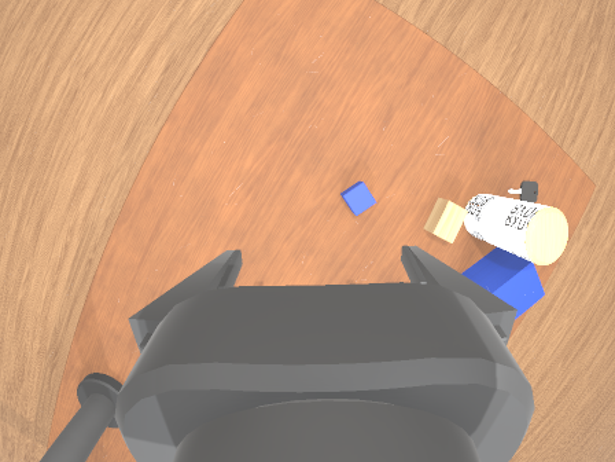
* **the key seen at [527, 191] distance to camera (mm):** 386
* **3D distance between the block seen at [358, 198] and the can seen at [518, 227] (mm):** 160
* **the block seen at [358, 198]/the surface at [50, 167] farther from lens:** surface at [50, 167]
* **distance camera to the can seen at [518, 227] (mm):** 277
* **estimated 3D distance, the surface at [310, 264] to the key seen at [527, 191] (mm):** 285
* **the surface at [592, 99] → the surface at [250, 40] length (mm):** 1277
